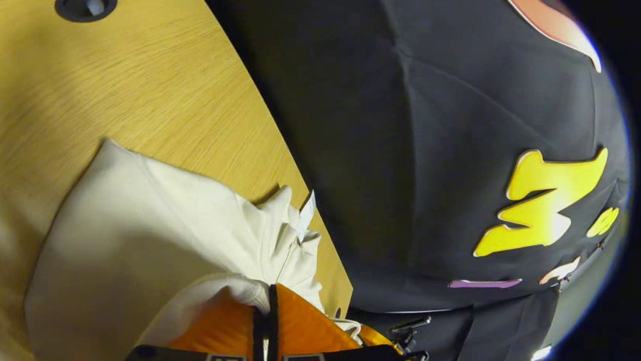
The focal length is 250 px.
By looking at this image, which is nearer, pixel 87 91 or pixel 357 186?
pixel 87 91

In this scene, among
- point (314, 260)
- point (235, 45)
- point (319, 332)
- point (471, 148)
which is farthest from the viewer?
point (314, 260)

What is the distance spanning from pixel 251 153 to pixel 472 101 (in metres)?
0.28

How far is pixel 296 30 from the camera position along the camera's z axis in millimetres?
224

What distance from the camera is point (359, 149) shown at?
1.119ft

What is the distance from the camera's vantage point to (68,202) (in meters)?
0.08

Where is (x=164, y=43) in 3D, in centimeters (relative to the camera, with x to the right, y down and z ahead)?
(-12.6, -13.8, 15.2)

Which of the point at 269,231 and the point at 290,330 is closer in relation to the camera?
the point at 290,330

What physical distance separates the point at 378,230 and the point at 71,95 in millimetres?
521

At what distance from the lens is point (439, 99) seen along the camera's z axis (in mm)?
256

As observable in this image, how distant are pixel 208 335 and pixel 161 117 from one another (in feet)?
0.56

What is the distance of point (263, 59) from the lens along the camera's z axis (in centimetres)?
26.0

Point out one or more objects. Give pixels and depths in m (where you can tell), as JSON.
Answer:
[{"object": "dark grommet", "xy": [86, 1]}, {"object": "cream garment", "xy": [125, 244], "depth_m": 0.110}]

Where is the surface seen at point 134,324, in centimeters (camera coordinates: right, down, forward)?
(-11.0, 10.4, 9.7)

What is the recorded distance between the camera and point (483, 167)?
31.7 centimetres

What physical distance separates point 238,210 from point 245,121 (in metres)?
0.11

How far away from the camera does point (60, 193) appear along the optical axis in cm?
8.0

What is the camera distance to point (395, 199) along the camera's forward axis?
1.341 ft
